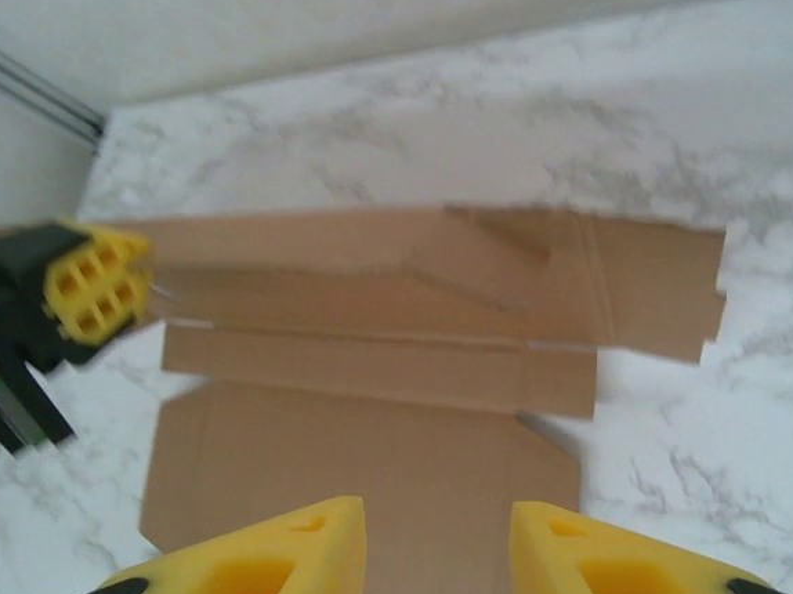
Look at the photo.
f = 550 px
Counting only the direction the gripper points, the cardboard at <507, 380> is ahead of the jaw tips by 246 mm.
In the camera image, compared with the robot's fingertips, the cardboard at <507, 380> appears higher.
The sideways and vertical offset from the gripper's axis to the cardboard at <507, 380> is 46 mm right and 120 mm down.
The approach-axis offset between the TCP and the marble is 329 mm.
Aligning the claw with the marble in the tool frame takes 196 mm right and 45 mm up.
